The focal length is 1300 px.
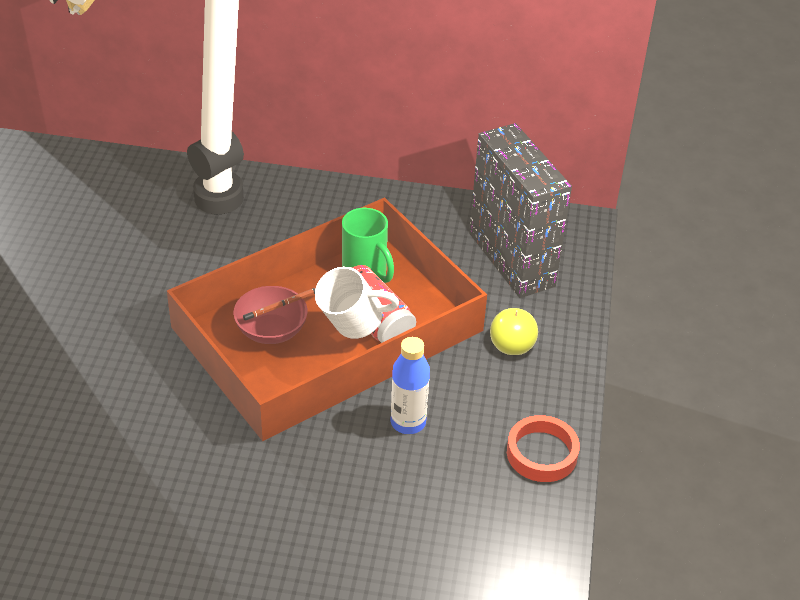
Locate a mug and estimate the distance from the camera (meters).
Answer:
[367, 242], 1.915 meters

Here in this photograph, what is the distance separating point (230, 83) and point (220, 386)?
45.3cm

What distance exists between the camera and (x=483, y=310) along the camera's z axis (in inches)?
74.60

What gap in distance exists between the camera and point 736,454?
2.582 m

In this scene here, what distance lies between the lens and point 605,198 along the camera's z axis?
2.361m

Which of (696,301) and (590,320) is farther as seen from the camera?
(696,301)

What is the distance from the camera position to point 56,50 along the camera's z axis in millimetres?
2336

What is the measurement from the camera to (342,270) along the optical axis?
5.962 feet

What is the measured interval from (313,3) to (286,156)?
0.338m

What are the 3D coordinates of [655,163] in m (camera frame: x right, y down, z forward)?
(0.637, -0.341, 3.242)

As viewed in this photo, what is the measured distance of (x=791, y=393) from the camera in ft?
8.870

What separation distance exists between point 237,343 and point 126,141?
2.396 feet

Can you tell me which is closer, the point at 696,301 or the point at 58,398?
the point at 58,398

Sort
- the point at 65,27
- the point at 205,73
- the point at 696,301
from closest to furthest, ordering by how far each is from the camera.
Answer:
the point at 205,73 < the point at 65,27 < the point at 696,301

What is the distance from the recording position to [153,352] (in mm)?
1875

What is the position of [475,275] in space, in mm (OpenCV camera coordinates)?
(117, -38, 2013)

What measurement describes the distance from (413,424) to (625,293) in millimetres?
1247

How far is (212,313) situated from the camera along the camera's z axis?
193.1 centimetres
